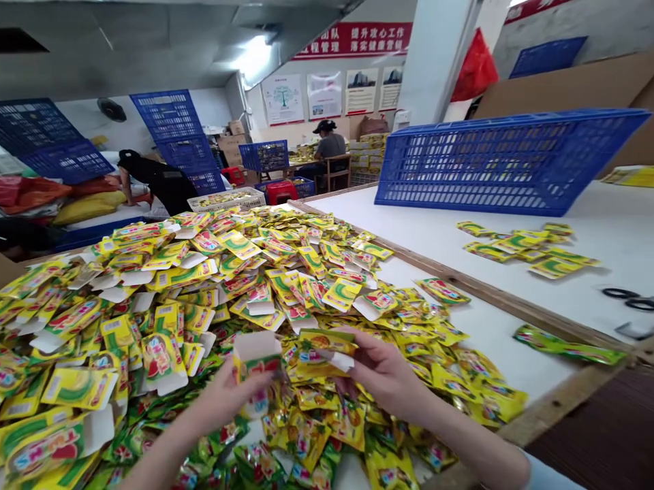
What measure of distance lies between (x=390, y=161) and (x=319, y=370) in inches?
44.31

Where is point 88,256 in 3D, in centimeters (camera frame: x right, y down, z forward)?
(-55.8, 3.7, 38.2)

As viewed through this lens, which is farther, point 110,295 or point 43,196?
point 43,196

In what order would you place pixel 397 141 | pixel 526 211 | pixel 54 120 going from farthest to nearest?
pixel 54 120
pixel 526 211
pixel 397 141

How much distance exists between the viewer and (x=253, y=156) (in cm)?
254.8

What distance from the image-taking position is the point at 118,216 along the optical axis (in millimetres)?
1712

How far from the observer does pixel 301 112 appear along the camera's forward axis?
162.62 inches

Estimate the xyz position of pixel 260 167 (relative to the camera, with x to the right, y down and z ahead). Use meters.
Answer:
(-0.868, -1.355, 2.650)

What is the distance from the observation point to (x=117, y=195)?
1.990 meters

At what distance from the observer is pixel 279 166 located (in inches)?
110.47

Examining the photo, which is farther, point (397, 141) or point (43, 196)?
point (43, 196)

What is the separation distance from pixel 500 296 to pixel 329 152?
2692mm

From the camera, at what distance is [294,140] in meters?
4.363

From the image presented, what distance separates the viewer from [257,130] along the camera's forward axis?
155.05 inches

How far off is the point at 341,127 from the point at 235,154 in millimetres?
2588

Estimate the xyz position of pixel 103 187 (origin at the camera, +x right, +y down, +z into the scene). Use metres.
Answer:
(-2.692, -0.946, 2.012)

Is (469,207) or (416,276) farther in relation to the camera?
(469,207)

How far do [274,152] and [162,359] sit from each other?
2.960 m

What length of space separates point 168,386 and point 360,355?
1.063 ft

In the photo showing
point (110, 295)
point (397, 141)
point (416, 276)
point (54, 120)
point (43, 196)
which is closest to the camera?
point (110, 295)

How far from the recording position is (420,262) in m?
0.712

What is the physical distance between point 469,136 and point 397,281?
766 millimetres

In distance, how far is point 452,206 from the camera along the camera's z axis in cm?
115.4
